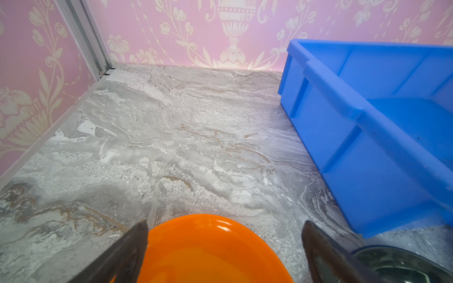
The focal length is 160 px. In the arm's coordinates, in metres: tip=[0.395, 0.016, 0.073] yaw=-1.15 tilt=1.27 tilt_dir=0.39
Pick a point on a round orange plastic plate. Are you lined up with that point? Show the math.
Round orange plastic plate: at (208, 252)
Where the gripper would land if lowered straight down: (219, 251)
Offset right in the picture ≈ -0.010 m
Offset up in the picture ≈ 0.000 m
Picture right, in the arm's axes = (cos(yaw), sin(yaw)) = (cos(-1.15), sin(-1.15)) = (0.408, -0.913)
Picture up, in the arm's axes = (-sin(yaw), cos(yaw)) = (0.913, 0.408)
Move = offset right × picture right + offset up × picture up = -0.010 × (0.408, -0.913) + 0.000 × (0.913, 0.408) = (-0.004, 0.009) m
New position = tip + move = (0.395, 0.016) + (-0.004, 0.009) = (0.391, 0.025) m
Distance to move = √((-0.004)² + 0.009²) = 0.010 m
Lined up (within 0.02 m)? 0.010 < 0.02, so yes
